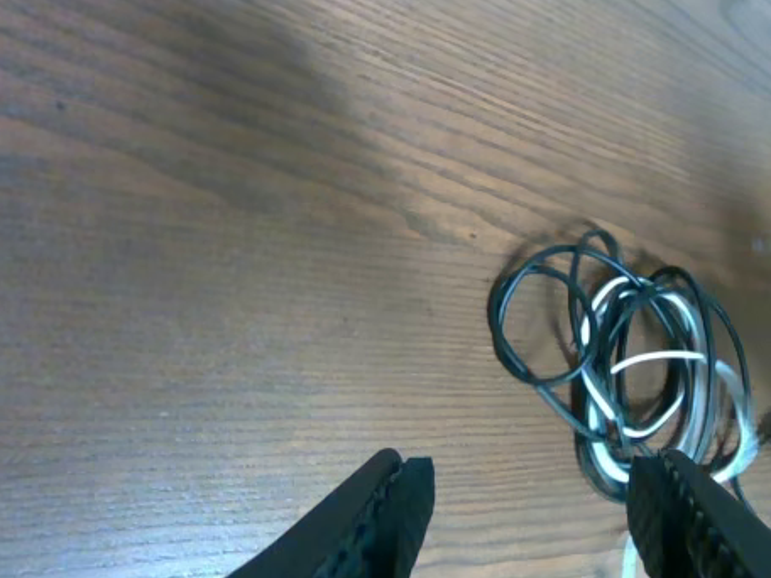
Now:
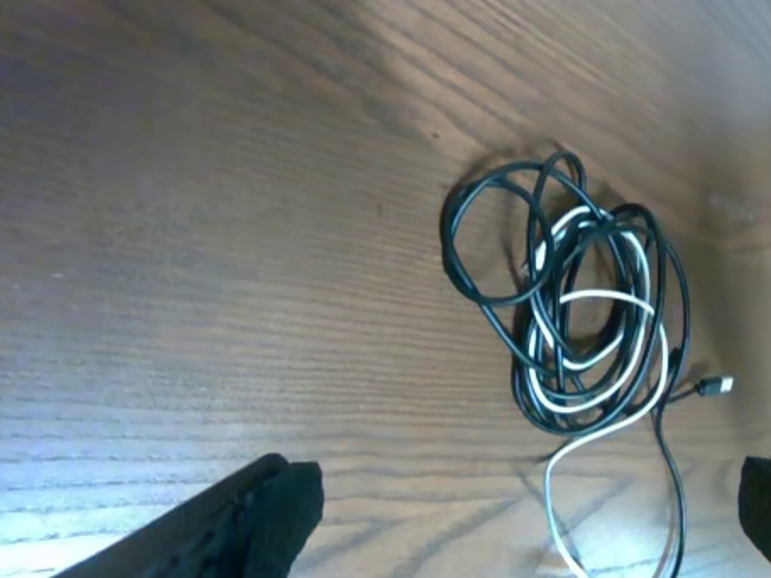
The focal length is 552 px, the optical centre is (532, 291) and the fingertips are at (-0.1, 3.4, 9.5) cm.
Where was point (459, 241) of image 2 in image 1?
[507, 329]
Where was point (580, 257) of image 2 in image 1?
[627, 325]
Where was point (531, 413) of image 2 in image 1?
[600, 486]
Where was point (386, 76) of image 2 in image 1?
[423, 192]
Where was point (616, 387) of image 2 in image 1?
[684, 449]
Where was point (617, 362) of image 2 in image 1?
[682, 422]
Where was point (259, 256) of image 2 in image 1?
[327, 371]
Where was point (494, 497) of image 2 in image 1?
[573, 577]
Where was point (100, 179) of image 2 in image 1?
[192, 326]
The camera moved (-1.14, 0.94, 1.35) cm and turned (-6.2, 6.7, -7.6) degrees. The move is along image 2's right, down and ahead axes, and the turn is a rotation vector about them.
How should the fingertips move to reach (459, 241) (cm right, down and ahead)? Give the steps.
Match in image 1: (507, 329)
Lens distortion: small
With the camera's turn undone = (507, 329) rotated by (6.2, -6.7, 7.6) degrees = (441, 261)
Parallax in y = 261 - 241 = 20 px
Pixels from centre = 261 - 291 = -30 px
Depth = (focal length × move down - pixels from centre × move ahead) / parallax = (552 × 0.94 - (-30) × 1.35) / 20 = (518.88 - (-40.5)) / 20 = 559.38 / 20 = 28.0 cm
Right of the camera = (x - centre x) × depth / focal length = (459 - 532) × 28.0 / 552 = -3.7 cm
Down from the camera = (y - centre y) × depth / focal length = (241 - 291) × 28.0 / 552 = -2.5 cm
Offset = (right, down, depth) - fingertips = (-3.7, -2.5, 28.0) - (-0.1, 3.4, 9.5) = (-3.6, -5.9, 18.5) cm
Between the fingers? no
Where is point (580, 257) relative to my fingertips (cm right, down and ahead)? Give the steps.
Match in image 1: (627, 325)
Lens distortion: small
With the camera's turn undone = (627, 325) rotated by (6.2, -6.7, 7.6) degrees = (560, 273)
Parallax in x = 560 - 580 = -20 px
Pixels from centre = 560 - 532 = 28 px
Depth = (focal length × move right - pixels from centre × move ahead) / parallax = (552 × (-1.14) - 28 × 1.35) / (-20) = (-629.28 - 37.8) / (-20) = -667.08 / (-20) = 33.4 cm
Right of the camera = (x - centre x) × depth / focal length = (580 - 532) × 33.4 / 552 = 2.9 cm
Down from the camera = (y - centre y) × depth / focal length = (257 - 291) × 33.4 / 552 = -2.1 cm
Offset = (right, down, depth) - fingertips = (2.9, -2.1, 33.4) - (-0.1, 3.4, 9.5) = (3.0, -5.5, 23.9) cm
Between the fingers? no
